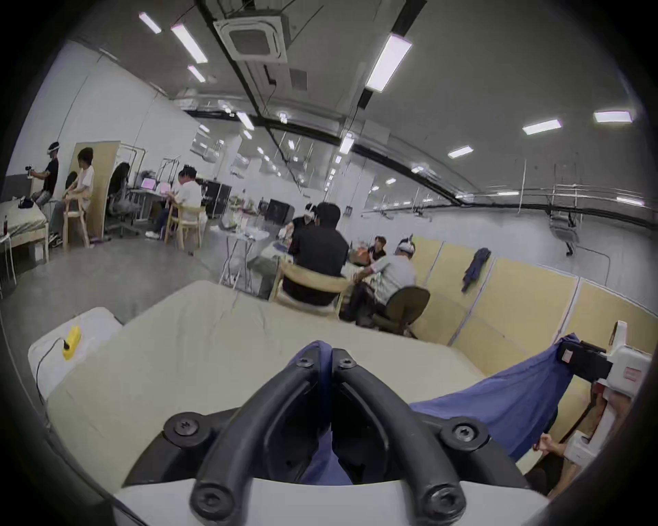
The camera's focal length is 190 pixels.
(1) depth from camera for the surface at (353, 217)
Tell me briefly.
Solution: Somewhere near 6.70 m.
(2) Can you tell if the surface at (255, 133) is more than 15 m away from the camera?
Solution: No.
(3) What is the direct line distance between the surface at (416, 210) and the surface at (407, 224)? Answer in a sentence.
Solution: They're about 0.78 m apart.
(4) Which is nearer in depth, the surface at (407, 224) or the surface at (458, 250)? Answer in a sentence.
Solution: The surface at (458, 250) is the nearer one.
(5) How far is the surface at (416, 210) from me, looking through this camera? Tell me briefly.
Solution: Roughly 7.66 m from the viewpoint.
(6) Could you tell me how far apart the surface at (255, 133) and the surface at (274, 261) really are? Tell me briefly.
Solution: Around 6.88 m.
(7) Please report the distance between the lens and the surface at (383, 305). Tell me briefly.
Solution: 1.66 m, roughly.
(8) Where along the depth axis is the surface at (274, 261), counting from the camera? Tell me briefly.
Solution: About 2.02 m from the camera.
